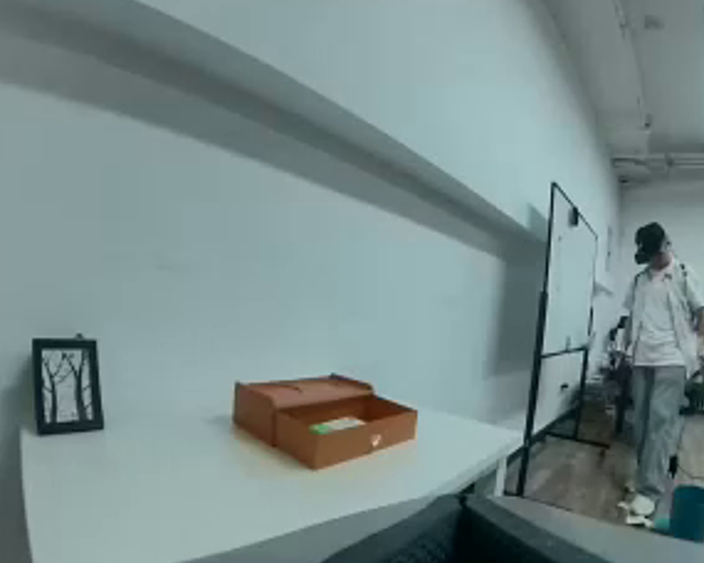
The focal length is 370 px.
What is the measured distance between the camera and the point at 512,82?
72.40 inches

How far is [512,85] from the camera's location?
1.841 metres

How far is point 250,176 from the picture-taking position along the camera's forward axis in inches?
41.24

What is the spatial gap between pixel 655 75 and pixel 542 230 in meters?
2.631

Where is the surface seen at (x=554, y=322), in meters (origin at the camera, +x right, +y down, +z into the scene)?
(1.226, 0.238, 2.038)

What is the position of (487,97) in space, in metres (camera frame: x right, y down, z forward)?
(0.609, -0.911, 1.646)

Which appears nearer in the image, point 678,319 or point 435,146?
point 435,146

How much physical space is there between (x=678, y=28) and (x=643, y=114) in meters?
1.249

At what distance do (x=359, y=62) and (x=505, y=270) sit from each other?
5.186 ft

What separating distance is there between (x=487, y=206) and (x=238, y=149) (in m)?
1.200

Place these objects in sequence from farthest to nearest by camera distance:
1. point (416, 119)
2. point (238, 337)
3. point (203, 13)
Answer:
point (416, 119) > point (238, 337) > point (203, 13)

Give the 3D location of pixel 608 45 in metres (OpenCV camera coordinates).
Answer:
(2.132, -2.236, 2.568)

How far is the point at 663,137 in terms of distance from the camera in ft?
12.013

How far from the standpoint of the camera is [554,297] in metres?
2.005

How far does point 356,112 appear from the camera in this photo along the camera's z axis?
107.8 centimetres

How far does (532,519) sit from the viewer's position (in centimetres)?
7.6

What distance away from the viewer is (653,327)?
191.6cm

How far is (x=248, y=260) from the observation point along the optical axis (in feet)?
3.461

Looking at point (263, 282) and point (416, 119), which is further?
point (416, 119)

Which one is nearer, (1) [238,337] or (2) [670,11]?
(1) [238,337]

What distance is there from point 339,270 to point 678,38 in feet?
12.269

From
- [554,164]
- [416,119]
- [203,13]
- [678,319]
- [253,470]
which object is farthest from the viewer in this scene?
[554,164]

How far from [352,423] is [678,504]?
6.759ft
